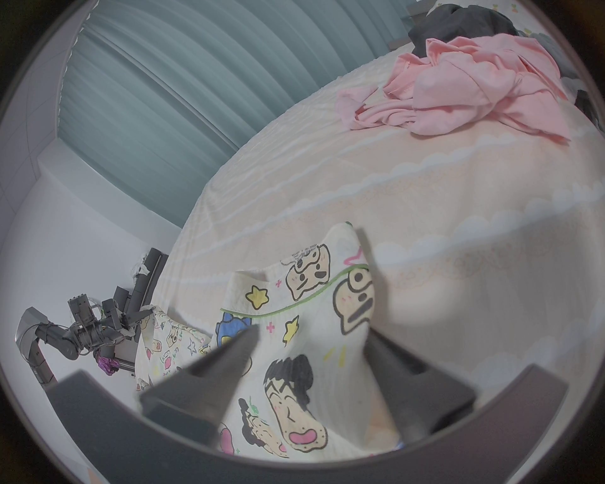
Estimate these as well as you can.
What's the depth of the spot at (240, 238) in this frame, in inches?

10.0 in.

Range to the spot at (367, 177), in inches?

5.8 in.

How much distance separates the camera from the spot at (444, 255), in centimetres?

7.8 cm.

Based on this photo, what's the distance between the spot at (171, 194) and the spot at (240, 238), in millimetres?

1974 mm.

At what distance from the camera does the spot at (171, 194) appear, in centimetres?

152.8 cm.

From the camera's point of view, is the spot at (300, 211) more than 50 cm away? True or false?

False.

